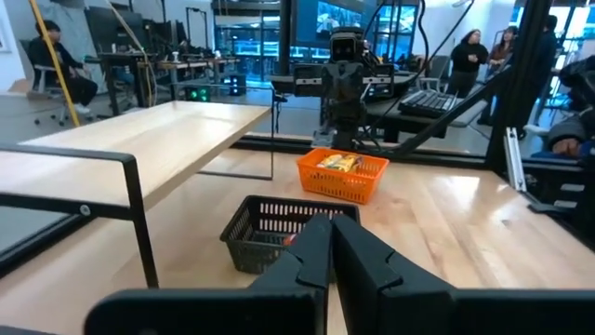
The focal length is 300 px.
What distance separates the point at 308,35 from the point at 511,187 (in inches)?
34.61

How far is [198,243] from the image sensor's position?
1.383 feet

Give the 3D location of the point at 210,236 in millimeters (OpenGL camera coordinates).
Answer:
(-130, -96, -437)

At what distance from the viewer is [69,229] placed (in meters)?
0.42

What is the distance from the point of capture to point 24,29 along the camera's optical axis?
3886 millimetres

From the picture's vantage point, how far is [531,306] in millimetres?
35

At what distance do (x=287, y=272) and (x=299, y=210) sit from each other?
1.213ft

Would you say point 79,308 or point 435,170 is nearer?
point 79,308

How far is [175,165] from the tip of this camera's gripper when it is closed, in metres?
0.21

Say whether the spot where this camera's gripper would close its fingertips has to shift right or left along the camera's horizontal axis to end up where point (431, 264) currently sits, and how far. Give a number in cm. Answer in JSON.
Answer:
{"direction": "right", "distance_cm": 16.4}

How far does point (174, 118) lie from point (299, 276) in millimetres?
451

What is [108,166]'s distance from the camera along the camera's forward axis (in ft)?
0.88

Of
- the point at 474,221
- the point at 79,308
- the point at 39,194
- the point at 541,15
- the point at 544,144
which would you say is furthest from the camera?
the point at 544,144

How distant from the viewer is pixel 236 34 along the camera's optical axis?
4.08 meters

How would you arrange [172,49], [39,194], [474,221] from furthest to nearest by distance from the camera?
1. [172,49]
2. [474,221]
3. [39,194]

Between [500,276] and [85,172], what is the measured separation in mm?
473

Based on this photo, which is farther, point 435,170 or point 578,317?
point 435,170

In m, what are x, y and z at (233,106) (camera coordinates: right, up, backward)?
(-0.124, 0.120, -0.565)

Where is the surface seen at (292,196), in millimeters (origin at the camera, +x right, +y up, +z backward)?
(-14, -49, -565)

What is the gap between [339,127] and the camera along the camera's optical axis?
75.5 cm

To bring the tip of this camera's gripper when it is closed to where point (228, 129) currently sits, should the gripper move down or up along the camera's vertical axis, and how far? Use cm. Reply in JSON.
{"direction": "up", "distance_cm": 7.4}

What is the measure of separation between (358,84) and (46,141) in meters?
0.45

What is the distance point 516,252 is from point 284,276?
0.49 metres

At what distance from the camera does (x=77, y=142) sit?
326mm

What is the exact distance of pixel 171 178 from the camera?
251 mm

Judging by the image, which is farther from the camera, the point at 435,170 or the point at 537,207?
the point at 435,170

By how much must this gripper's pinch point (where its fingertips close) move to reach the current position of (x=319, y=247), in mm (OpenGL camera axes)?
(-5, -1, 32)
